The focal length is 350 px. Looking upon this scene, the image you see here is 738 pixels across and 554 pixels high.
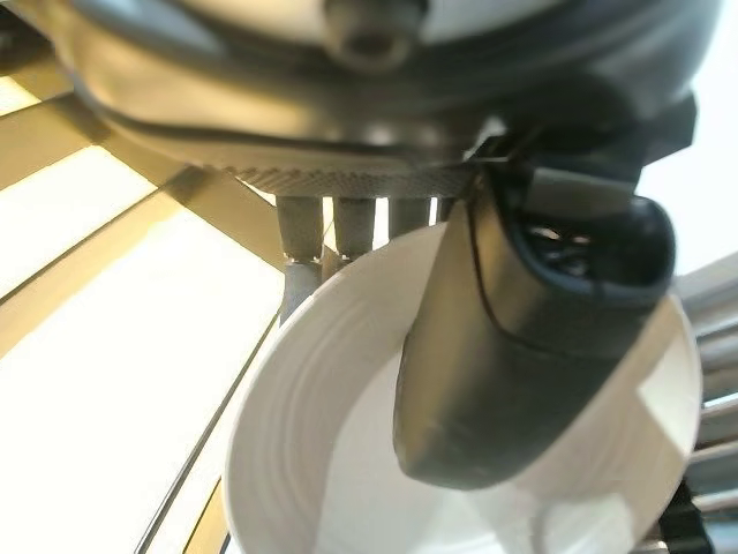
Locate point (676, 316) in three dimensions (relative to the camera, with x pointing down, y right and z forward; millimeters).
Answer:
(10, 110, 133)

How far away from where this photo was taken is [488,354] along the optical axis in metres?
0.06

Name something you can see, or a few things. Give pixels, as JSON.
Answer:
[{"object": "plate", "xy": [324, 463]}]

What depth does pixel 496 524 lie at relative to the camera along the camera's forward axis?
16.9cm

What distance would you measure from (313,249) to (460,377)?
7.0 centimetres

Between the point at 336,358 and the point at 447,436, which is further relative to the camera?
the point at 336,358

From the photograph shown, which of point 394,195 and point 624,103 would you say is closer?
point 624,103

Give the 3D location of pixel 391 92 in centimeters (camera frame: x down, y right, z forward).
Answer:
(-2.6, 0.1, 4.6)

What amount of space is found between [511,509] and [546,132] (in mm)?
177

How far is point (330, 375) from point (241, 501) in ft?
0.16

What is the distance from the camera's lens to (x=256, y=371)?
0.10 metres

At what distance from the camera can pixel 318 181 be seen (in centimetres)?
7.4

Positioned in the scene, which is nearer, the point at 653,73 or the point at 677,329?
the point at 653,73

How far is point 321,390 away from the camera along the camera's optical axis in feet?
0.37

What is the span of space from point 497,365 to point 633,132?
0.137 ft

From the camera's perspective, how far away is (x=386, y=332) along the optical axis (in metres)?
0.11

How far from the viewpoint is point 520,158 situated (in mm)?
56

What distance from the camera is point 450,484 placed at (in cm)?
9.1
